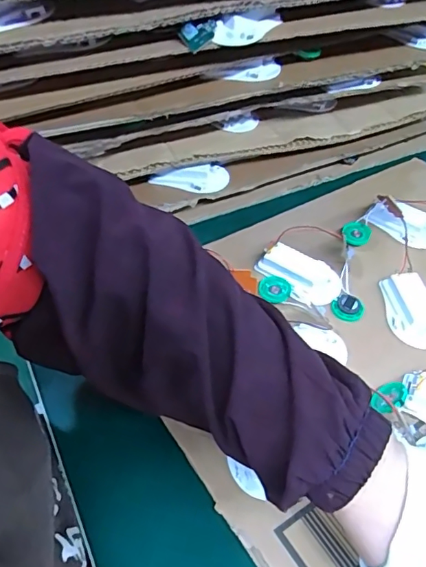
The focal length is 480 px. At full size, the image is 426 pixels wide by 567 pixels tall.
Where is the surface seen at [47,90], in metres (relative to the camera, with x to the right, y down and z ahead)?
(-0.124, -0.145, 0.394)

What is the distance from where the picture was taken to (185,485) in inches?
12.68

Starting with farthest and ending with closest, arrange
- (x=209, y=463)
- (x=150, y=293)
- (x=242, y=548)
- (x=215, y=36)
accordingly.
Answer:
(x=215, y=36) > (x=209, y=463) > (x=242, y=548) > (x=150, y=293)

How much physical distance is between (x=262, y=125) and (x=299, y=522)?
1.306ft

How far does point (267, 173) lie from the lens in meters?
0.529

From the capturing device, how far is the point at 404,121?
0.545 meters

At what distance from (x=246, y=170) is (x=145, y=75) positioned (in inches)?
6.16

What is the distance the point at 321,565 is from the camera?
0.282 m

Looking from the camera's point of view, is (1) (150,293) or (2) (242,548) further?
(2) (242,548)

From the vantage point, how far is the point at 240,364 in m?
0.233

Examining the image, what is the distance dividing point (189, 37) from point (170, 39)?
0.050ft

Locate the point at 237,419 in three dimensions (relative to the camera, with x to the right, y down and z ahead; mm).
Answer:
(13, 67, 232)

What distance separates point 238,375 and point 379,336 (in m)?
0.213

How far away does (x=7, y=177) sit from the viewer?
235mm

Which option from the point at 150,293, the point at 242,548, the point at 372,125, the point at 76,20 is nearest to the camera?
the point at 150,293

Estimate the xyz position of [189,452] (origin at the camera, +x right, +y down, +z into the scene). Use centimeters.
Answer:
(-1.6, 12.0, 33.5)

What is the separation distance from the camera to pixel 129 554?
0.295 m

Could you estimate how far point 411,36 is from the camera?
502mm

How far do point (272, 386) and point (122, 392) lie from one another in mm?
97

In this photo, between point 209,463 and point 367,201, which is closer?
point 209,463

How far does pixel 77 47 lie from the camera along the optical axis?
37.2cm

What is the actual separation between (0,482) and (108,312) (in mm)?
87

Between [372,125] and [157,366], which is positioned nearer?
[157,366]
